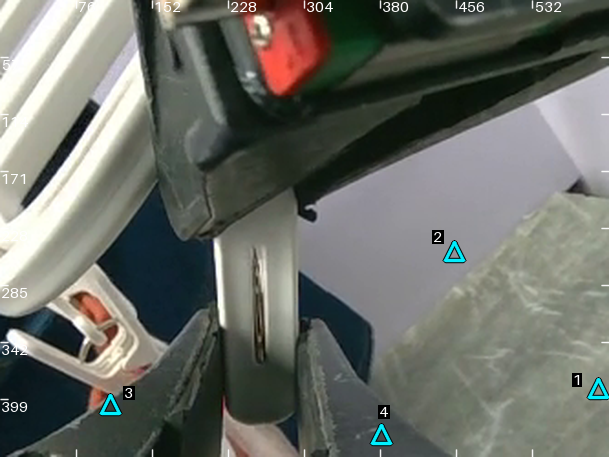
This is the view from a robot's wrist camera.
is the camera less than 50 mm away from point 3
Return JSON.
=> {"value": false}
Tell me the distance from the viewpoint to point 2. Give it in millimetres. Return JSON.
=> {"value_mm": 806}
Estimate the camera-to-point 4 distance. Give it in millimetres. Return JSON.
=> {"value_mm": 85}
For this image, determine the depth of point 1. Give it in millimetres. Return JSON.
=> {"value_mm": 559}
